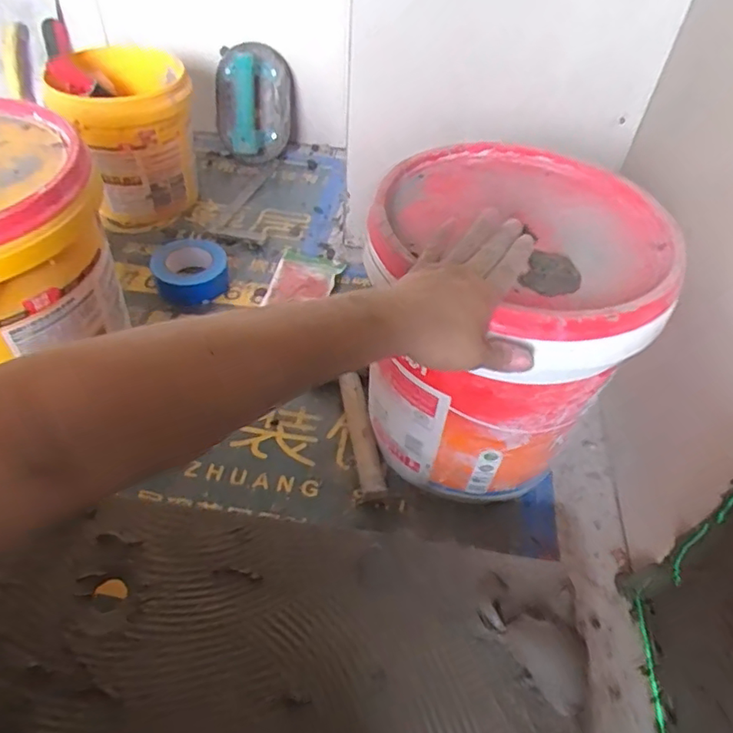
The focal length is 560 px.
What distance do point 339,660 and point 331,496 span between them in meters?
0.24

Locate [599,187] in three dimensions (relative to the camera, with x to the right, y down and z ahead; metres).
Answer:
(0.265, -0.204, 0.640)

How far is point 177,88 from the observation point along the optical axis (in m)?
0.94

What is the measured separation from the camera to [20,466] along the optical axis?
0.26m

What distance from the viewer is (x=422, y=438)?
0.66m

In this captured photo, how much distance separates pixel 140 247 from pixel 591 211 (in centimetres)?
75.2

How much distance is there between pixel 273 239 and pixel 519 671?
82.5 cm

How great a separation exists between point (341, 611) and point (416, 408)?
0.740 feet

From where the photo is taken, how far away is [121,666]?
0.50 metres

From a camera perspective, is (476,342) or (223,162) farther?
(223,162)

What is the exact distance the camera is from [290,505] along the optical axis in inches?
28.24

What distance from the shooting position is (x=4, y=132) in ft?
1.99

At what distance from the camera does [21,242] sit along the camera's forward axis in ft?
1.71

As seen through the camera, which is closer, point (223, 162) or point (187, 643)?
point (187, 643)

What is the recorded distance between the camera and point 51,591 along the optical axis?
1.727 ft

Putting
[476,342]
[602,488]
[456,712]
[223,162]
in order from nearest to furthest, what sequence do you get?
[476,342]
[456,712]
[602,488]
[223,162]

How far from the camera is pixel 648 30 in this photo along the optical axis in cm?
79.3

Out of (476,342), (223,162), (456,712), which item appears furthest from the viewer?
(223,162)

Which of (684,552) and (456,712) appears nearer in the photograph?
(456,712)

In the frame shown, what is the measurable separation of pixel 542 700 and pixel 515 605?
0.08 meters

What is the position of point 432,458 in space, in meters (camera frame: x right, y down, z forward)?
(0.081, 0.111, 0.683)

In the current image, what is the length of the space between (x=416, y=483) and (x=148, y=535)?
33.2cm

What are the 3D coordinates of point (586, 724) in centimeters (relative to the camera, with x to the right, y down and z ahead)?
(22.7, 36.9, 58.0)
